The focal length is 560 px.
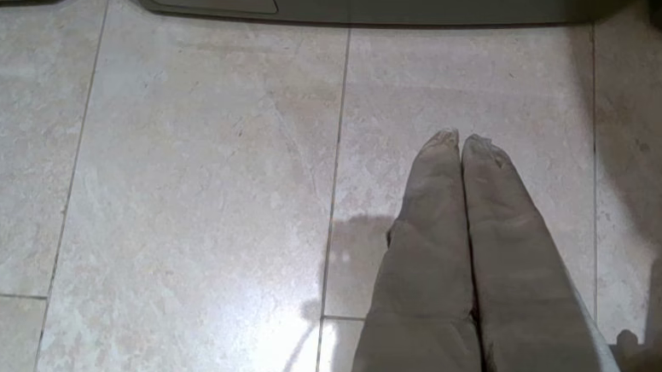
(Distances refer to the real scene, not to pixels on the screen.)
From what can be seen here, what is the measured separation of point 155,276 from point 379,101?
35.3 centimetres

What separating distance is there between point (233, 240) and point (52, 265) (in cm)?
22.3

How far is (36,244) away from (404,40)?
1.745 feet

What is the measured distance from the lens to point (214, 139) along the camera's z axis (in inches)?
29.36

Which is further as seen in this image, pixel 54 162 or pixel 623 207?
pixel 54 162

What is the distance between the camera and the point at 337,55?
0.752 m

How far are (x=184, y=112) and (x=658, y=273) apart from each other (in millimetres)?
632

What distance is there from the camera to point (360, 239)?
70.0 centimetres

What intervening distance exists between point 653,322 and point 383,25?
1.652 feet

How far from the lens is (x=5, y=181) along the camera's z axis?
2.513ft

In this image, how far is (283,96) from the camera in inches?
29.48

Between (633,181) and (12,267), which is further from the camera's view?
(12,267)

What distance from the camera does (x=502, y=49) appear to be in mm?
725

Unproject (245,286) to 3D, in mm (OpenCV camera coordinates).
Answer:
(-102, 122, 705)

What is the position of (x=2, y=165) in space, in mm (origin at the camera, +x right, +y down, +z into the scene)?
(-411, -26, 770)

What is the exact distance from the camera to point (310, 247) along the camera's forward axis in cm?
70.5

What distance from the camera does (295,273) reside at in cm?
70.0

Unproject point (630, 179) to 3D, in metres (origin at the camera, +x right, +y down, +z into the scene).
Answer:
(0.380, -0.009, 0.669)

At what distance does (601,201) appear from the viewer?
2.192 feet

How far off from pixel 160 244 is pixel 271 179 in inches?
6.16

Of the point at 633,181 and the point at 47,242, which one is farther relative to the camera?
the point at 47,242
